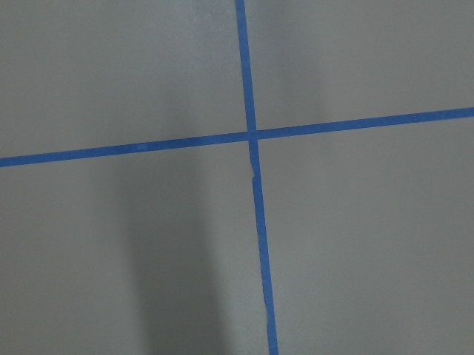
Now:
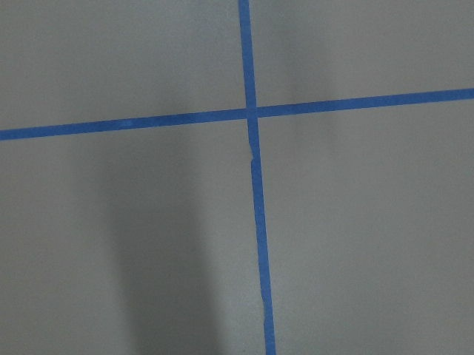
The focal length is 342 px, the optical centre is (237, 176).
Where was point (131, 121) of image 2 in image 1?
[146, 145]
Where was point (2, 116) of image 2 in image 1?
[33, 142]
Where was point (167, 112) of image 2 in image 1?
[177, 136]
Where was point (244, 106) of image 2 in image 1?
[246, 130]
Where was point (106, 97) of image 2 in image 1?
[124, 124]
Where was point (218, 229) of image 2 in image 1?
[223, 240]
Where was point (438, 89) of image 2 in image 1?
[418, 111]
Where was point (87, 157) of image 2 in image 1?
[107, 177]
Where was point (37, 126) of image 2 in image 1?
[63, 151]
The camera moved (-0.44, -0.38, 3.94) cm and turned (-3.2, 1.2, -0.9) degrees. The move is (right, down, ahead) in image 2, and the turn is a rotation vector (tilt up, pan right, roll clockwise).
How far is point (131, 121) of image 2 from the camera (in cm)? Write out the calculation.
In image 1: (146, 145)
Lens distortion: small
Corrected for the turn = (146, 145) rotated by (3.2, -1.2, 0.9) degrees = (138, 124)
Shift in x = 138 − 131 = 7 px, too small to triangulate
Depth by eye ≈ 33.1 cm
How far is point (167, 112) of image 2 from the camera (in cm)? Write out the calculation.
In image 1: (177, 136)
Lens distortion: small
Corrected for the turn = (177, 136) rotated by (3.2, -1.2, 0.9) degrees = (170, 115)
Shift in x = 170 − 167 = 3 px, too small to triangulate
Depth by eye ≈ 33.0 cm
